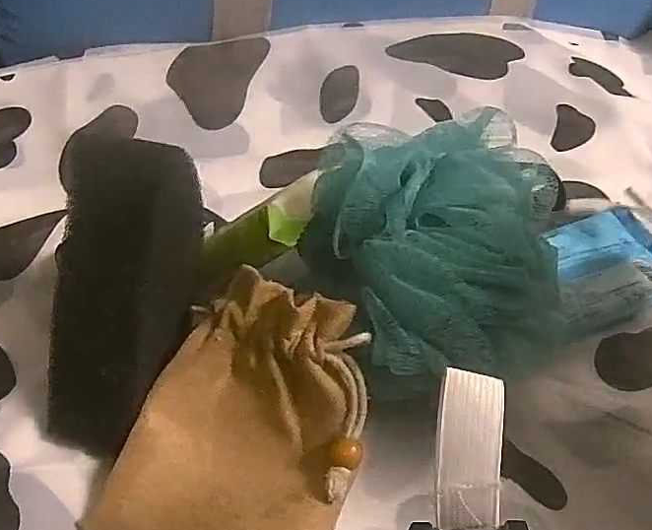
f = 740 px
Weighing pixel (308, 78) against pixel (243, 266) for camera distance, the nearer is pixel (243, 266).
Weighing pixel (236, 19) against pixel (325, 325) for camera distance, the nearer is pixel (325, 325).
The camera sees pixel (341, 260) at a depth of twenty-nine centimetres.
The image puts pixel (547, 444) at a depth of thirty-one centimetres.
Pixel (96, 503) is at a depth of twenty-eight centimetres.
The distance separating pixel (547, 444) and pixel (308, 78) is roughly thirty-two centimetres.
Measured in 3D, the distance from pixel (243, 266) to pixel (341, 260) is five centimetres.
